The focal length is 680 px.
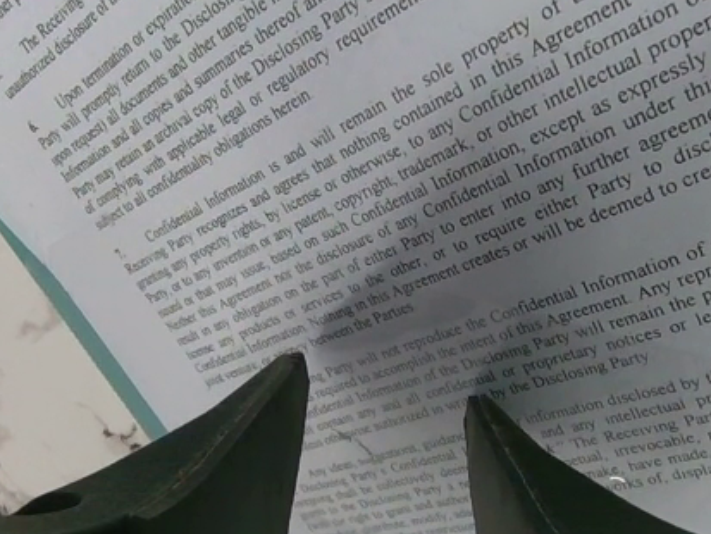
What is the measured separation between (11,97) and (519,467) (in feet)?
0.465

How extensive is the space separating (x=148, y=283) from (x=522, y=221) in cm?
9.6

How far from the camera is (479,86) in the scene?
0.119 meters

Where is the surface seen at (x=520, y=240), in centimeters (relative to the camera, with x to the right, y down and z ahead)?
(3.1, -0.5, 12.7)

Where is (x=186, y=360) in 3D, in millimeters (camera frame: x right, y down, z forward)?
(-44, 25, 179)

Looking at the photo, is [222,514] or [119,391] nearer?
[222,514]

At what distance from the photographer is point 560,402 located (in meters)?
0.138

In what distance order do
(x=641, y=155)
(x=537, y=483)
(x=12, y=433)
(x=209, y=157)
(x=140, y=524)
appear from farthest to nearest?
(x=12, y=433)
(x=209, y=157)
(x=641, y=155)
(x=537, y=483)
(x=140, y=524)

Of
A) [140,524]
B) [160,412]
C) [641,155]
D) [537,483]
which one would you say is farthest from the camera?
[160,412]

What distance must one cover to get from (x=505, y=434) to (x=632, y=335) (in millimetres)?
34

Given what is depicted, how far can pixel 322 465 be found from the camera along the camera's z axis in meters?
0.176

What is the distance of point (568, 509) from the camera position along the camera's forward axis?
0.080 metres

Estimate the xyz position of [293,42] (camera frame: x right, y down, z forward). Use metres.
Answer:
(-0.011, -0.041, 0.130)

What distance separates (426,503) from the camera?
0.546 feet

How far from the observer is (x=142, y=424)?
0.653 feet

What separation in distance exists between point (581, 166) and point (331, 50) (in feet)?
0.164

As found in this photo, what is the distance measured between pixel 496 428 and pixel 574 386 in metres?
0.028

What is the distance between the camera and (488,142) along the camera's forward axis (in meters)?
0.122

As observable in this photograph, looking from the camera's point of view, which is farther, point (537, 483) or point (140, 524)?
point (537, 483)

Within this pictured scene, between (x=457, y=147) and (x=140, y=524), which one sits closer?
(x=140, y=524)

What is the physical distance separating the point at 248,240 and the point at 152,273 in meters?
0.031

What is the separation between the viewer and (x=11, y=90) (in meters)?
0.164

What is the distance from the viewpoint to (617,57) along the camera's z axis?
108mm
